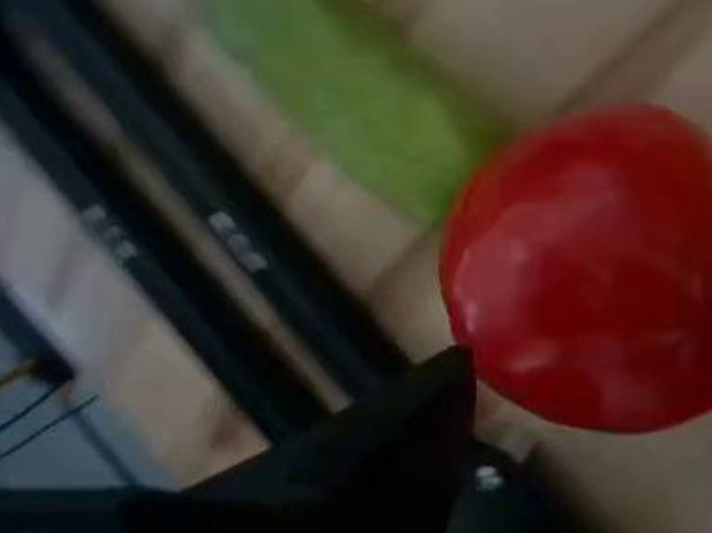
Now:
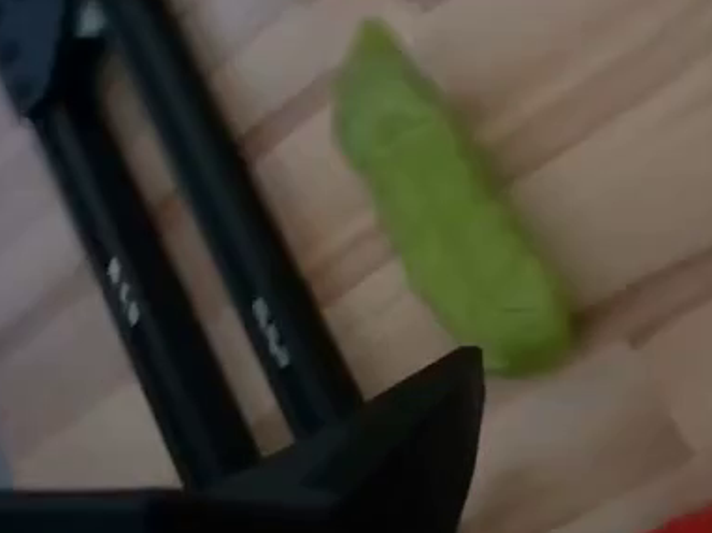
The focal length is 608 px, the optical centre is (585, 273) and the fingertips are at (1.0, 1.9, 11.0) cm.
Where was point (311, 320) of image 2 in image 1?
[272, 218]
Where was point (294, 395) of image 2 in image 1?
[276, 294]
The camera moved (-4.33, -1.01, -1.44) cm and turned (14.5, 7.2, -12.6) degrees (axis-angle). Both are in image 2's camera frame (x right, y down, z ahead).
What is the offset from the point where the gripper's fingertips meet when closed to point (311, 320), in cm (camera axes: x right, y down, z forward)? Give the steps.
In image 1: (272, 218)
Lens distortion: small
Corrected for the turn = (272, 218) rotated by (-14.5, -7.2, 12.6) degrees = (175, 292)
Shift in x = 175 - 311 = -136 px
Pixels from centre = 175 - 585 = -410 px
Depth = (focal length * move right - pixels from centre * move ahead) / shift = (608 * (-4.33) - (-410) * (-1.44)) / (-136) = (-2632.64 - 590.4) / (-136) = -3223.04 / (-136) = 23.7 cm
Right of the camera = (x - centre x) * depth / focal length = (311 - 585) * 23.7 / 608 = -10.7 cm
Down from the camera = (y - centre y) * depth / focal length = (320 - 273) * 23.7 / 608 = 1.8 cm
From the fingertips = (right, down, depth) - fingertips = (-10.7, 1.8, 23.7) - (1.0, 1.9, 11.0) = (-11.7, -0.1, 12.7) cm
If I closed now, would that point be between the fingertips? no
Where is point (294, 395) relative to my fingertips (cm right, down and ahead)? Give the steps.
In image 1: (276, 294)
Lens distortion: small
Corrected for the turn = (276, 294) rotated by (-14.5, -7.2, 12.6) degrees = (148, 374)
Shift in x = 148 - 294 = -146 px
Pixels from centre = 148 - 585 = -437 px
Depth = (focal length * move right - pixels from centre * move ahead) / shift = (608 * (-4.33) - (-437) * (-1.44)) / (-146) = (-2632.64 - 629.28) / (-146) = -3261.92 / (-146) = 22.3 cm
Right of the camera = (x - centre x) * depth / focal length = (294 - 585) * 22.3 / 608 = -10.7 cm
Down from the camera = (y - centre y) * depth / focal length = (395 - 273) * 22.3 / 608 = 4.5 cm
From the fingertips = (right, down, depth) - fingertips = (-10.7, 4.5, 22.3) - (1.0, 1.9, 11.0) = (-11.7, 2.6, 11.3) cm
If I closed now, would that point be between the fingertips? no
